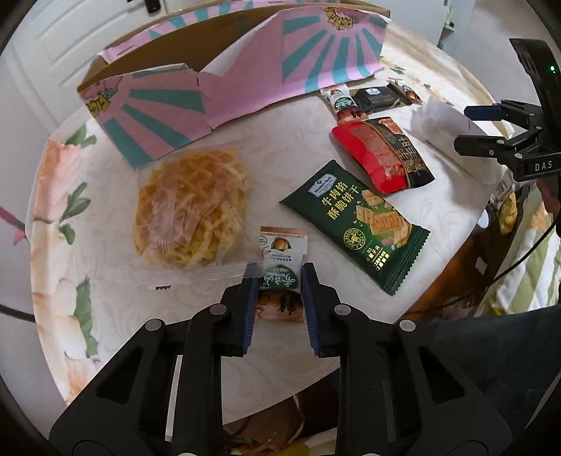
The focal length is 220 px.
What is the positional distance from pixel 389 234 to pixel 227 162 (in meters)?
0.115

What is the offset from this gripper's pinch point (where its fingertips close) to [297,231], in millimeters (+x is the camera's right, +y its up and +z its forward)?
(11, 24, 3)

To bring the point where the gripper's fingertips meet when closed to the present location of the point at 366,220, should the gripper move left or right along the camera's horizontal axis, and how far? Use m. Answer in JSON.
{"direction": "right", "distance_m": 0.054}

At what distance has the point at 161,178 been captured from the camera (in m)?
0.131

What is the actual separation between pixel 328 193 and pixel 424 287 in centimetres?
9.2

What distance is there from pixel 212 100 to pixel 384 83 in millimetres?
214

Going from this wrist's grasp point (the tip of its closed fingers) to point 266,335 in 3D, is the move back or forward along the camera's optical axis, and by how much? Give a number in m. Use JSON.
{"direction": "back", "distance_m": 0.022}

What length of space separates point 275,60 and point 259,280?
169 millimetres

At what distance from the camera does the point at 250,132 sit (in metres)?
0.177

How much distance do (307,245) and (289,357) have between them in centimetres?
6.9

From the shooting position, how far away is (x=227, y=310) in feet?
0.243

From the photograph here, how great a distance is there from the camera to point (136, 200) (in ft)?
0.500

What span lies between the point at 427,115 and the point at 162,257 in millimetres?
250

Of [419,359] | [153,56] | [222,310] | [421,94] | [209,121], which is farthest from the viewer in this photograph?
[421,94]

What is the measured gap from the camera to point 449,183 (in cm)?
14.8

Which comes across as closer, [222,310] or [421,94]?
[222,310]

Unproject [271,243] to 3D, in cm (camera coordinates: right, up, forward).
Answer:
(-0.6, -1.8, 12.7)

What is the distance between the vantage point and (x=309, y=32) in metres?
0.137

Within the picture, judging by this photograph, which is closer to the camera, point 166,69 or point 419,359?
point 419,359

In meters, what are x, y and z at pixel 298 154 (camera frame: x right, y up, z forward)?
(0.014, 0.046, 0.164)

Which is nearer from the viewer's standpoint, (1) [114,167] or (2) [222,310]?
(2) [222,310]

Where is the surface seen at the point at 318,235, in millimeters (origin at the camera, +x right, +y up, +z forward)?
(23, -14, 134)

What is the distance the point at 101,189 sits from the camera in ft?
0.528

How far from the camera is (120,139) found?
13.1 centimetres

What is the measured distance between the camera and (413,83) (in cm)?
22.6

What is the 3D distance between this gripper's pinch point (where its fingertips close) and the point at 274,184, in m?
0.060

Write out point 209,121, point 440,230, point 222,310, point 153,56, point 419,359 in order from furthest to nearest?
point 209,121
point 440,230
point 153,56
point 222,310
point 419,359
